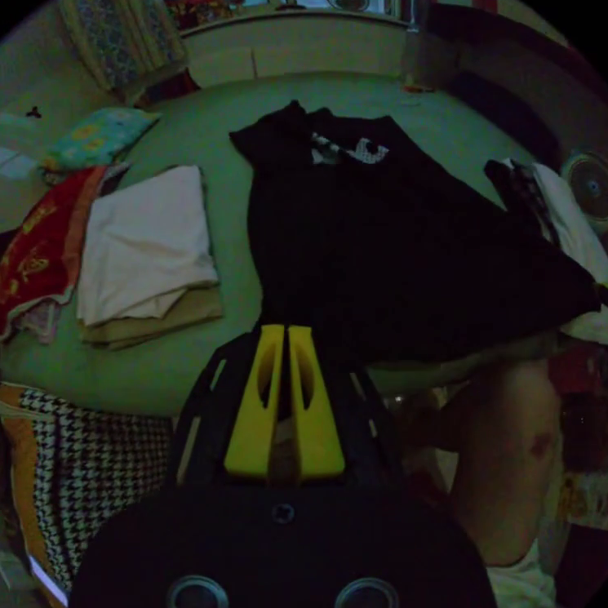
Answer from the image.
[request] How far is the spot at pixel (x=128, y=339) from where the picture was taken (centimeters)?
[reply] 47.2 cm
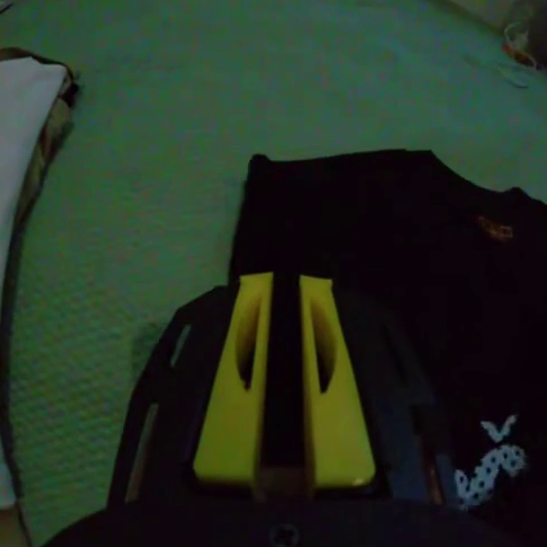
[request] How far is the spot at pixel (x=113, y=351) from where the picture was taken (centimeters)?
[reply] 24.2 cm
